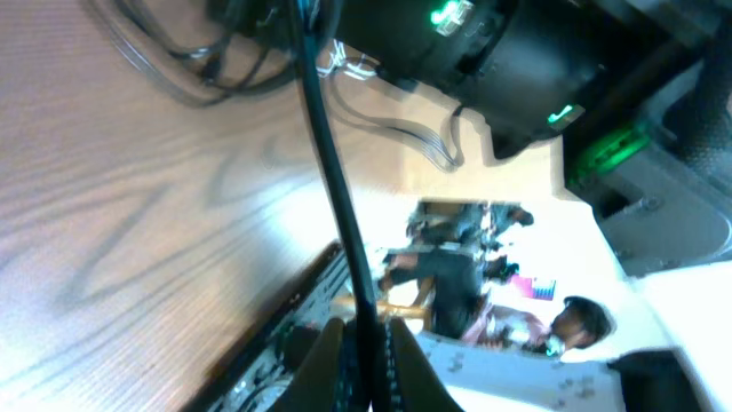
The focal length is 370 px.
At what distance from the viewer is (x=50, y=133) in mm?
234

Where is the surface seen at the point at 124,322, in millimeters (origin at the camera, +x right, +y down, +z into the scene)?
(-191, 90, 287)

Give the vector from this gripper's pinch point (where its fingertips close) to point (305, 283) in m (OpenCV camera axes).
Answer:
(-0.088, 0.074, 0.429)

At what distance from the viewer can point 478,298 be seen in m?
1.802

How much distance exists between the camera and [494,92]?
13.5 cm

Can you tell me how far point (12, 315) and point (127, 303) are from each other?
72 mm

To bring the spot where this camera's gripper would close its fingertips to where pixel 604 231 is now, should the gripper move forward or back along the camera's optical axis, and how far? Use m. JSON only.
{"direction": "forward", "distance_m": 0.046}

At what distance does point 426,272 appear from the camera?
1.865 meters

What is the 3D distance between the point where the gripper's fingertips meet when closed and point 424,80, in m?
0.093

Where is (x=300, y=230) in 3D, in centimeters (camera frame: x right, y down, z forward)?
(-9.4, 3.3, 51.3)

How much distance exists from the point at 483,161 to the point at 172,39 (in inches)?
26.78

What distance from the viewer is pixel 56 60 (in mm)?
234

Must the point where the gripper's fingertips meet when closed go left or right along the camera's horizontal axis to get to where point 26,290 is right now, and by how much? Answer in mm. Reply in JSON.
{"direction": "left", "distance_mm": 211}

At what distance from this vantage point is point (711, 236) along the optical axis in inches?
5.10

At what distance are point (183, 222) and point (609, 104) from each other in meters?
0.327

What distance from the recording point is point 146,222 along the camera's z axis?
11.81 inches

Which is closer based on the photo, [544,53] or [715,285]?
[544,53]

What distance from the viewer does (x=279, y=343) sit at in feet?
1.431

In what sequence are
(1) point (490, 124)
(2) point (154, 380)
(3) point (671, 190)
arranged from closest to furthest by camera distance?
(3) point (671, 190) < (1) point (490, 124) < (2) point (154, 380)

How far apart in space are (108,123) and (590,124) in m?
0.302

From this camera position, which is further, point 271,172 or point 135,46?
point 271,172

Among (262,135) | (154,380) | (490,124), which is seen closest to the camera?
(490,124)

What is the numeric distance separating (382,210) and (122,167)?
22.63 inches

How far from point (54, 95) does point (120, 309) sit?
0.159 m

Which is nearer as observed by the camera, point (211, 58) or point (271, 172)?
point (211, 58)

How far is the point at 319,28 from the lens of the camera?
0.121m

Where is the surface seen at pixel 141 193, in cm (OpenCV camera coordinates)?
(-18.1, -1.0, 29.4)
